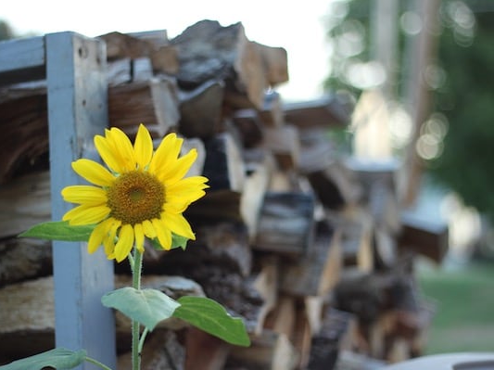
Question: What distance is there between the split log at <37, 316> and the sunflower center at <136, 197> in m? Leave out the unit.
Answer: 0.399

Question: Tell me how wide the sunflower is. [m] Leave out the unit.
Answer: 0.140

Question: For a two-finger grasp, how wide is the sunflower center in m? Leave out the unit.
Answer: 0.055

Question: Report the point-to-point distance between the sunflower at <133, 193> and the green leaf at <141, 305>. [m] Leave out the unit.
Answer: 0.127

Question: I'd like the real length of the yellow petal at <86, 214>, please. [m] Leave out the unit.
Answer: 0.052

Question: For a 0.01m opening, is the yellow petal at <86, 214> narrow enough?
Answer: Nope

